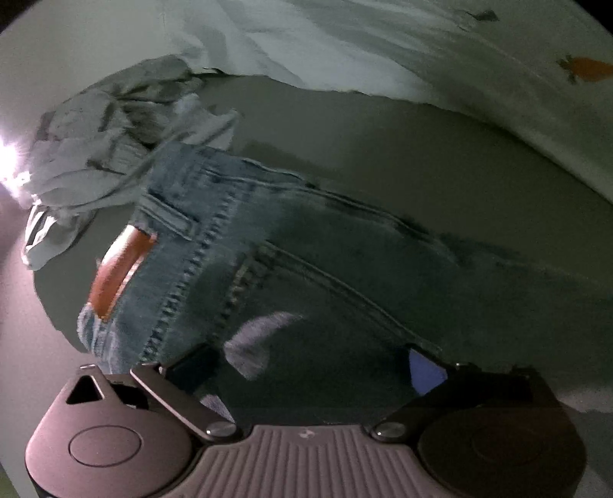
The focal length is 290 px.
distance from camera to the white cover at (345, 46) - 30 cm
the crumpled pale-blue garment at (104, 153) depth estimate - 24 cm
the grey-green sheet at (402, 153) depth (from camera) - 26 cm
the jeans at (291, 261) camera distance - 16 cm
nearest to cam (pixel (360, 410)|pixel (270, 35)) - pixel (360, 410)
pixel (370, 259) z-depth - 17 cm
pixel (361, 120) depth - 30 cm
